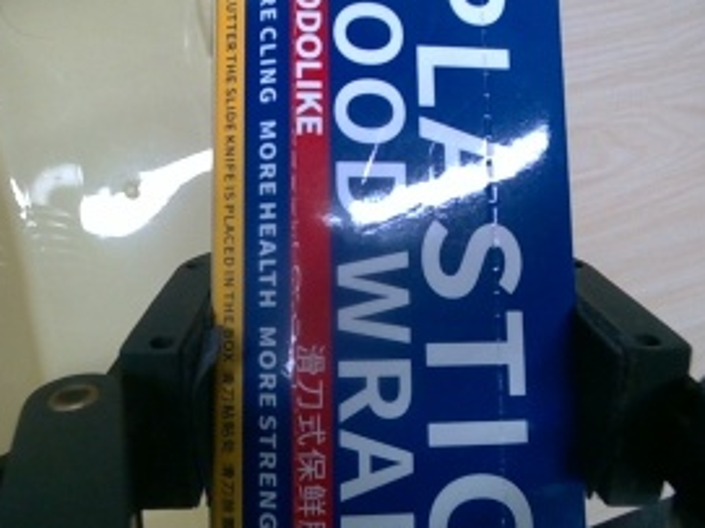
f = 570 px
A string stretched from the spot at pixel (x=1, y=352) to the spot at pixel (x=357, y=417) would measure 26.0 centimeters.
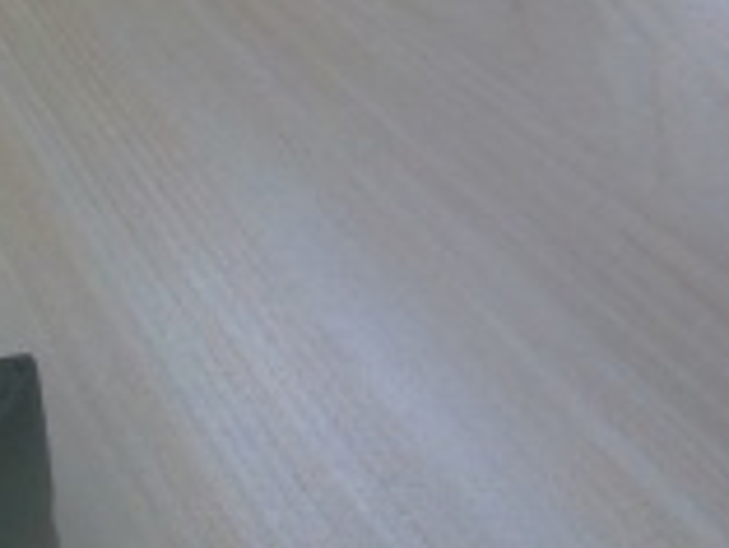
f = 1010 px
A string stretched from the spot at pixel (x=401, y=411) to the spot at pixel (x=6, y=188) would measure 9.0 centimeters.
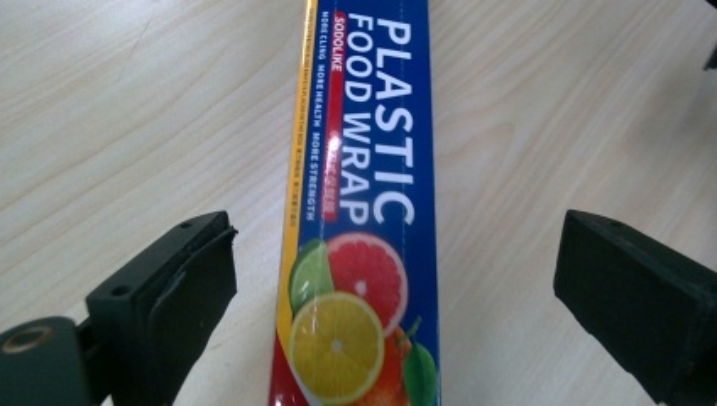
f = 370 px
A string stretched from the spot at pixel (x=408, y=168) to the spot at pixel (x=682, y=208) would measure 18.1 centimeters.
